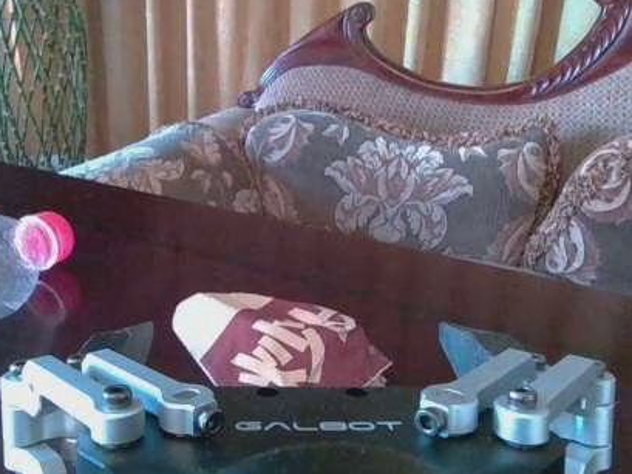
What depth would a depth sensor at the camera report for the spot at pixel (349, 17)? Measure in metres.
Measured from the camera, the spot at pixel (349, 17) is 1.54 m away.
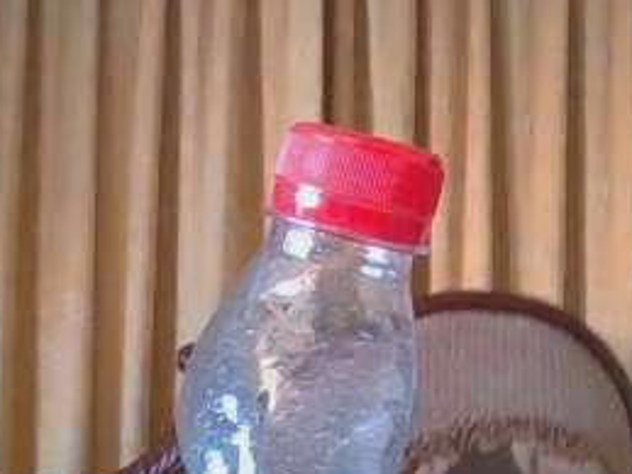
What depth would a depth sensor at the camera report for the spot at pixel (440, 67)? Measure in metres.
Measured from the camera, the spot at pixel (440, 67) is 2.40 m away.
